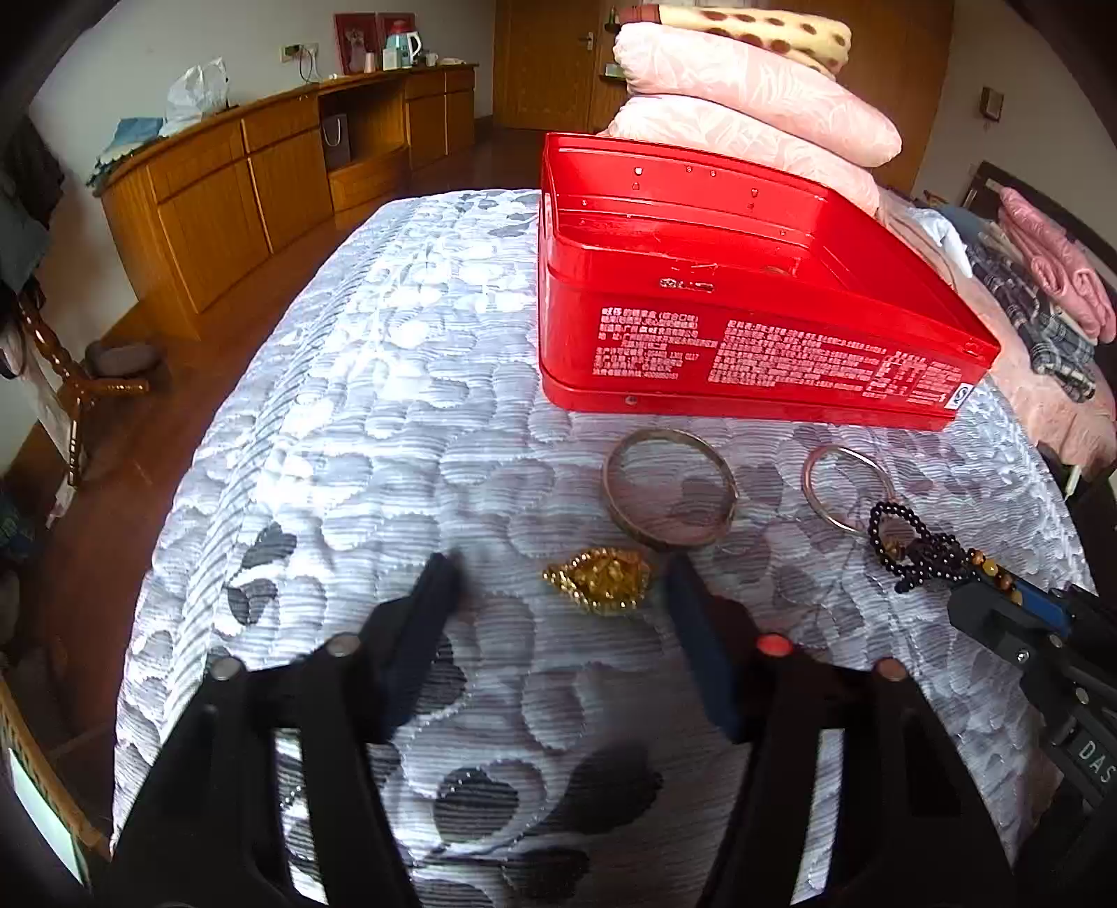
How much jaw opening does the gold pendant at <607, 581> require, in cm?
2.0 cm
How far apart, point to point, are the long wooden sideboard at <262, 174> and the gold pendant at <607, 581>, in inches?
65.6 in
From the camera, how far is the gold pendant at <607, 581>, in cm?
11.9 cm
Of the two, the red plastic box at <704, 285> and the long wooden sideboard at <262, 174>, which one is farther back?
The long wooden sideboard
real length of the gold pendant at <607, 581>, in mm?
30 mm
